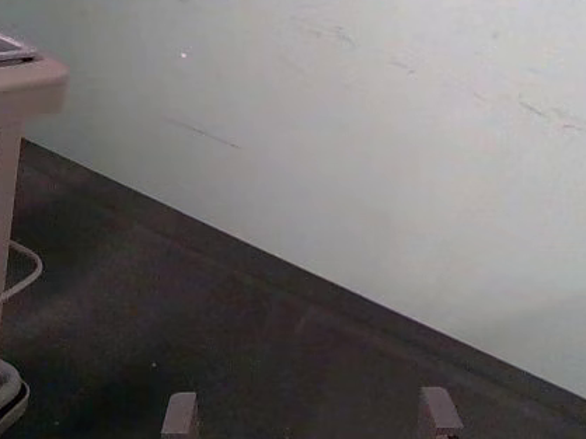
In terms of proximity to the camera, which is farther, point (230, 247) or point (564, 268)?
point (564, 268)

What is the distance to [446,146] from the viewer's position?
0.660 metres

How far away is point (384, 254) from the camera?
0.736 metres

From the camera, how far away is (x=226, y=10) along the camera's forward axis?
66.8 centimetres

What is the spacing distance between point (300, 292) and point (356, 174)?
1.078 ft

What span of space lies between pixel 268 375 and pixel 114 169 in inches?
22.08

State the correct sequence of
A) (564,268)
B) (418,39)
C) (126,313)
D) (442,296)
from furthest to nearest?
(442,296)
(564,268)
(418,39)
(126,313)

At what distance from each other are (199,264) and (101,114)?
1.562ft

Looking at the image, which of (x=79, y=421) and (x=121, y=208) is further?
(x=121, y=208)

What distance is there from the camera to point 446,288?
2.395 feet

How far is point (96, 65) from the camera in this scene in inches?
29.21

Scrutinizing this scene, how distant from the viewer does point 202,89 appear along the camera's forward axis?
71.4cm

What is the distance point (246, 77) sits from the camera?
69.4 centimetres

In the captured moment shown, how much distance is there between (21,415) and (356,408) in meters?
0.180

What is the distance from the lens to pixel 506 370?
15.76 inches

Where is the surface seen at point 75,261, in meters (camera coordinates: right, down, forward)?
(-0.138, 0.027, 0.343)

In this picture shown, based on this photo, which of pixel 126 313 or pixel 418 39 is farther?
pixel 418 39

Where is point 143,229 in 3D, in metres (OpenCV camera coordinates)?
(-0.108, 0.007, 0.395)

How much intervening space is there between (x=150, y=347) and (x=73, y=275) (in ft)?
0.230

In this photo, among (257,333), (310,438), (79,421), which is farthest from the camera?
(257,333)

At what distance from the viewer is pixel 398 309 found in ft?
2.500

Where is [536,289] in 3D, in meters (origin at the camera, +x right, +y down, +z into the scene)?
(0.300, 0.087, 0.695)

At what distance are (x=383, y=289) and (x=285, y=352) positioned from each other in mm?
434
